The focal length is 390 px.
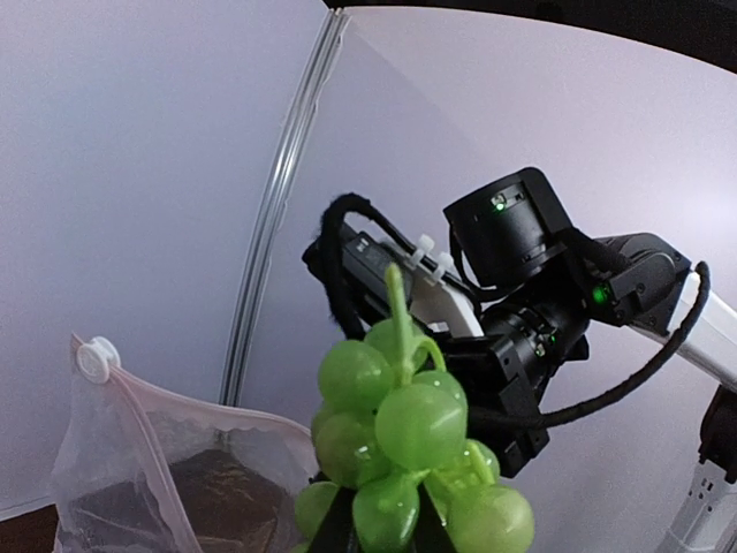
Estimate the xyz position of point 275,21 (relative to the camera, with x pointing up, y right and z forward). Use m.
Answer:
(0.497, -0.190, 0.587)

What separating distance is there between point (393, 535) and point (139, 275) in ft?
1.84

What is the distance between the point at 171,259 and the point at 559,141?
25.37 inches

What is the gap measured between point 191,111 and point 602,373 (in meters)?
0.74

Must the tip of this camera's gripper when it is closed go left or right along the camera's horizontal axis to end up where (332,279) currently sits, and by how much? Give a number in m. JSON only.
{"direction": "left", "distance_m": 0.022}

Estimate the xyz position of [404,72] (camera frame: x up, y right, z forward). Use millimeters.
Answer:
(405, 50, 648)

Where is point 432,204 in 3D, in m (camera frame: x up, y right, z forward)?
(0.138, 0.089, 0.623)

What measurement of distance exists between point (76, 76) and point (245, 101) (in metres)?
0.32

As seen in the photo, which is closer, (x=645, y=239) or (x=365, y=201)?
(x=365, y=201)

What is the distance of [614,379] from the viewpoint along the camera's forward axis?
0.50m

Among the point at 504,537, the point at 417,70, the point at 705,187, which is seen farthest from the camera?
the point at 417,70

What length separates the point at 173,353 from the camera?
58.7 cm

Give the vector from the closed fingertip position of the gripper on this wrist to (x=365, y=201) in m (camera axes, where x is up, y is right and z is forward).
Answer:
(0.093, -0.007, 0.081)

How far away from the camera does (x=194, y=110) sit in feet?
1.66

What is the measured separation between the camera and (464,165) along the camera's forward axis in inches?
23.82

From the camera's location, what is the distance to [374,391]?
0.08 metres

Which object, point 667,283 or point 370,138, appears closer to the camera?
point 667,283

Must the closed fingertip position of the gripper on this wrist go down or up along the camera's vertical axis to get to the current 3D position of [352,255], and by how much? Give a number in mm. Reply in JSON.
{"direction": "up", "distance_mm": 68}

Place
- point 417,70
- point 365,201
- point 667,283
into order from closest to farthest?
point 365,201 < point 667,283 < point 417,70

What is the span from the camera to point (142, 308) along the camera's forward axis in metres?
0.51

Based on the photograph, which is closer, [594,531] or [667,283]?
[667,283]

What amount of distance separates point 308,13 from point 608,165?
64.5 cm

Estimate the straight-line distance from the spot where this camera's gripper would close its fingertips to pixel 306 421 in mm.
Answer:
640

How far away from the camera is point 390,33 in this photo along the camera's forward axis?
0.66 m

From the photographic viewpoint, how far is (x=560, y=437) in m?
0.52

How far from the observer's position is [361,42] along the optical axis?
68.4 centimetres

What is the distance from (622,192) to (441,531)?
1.996 feet
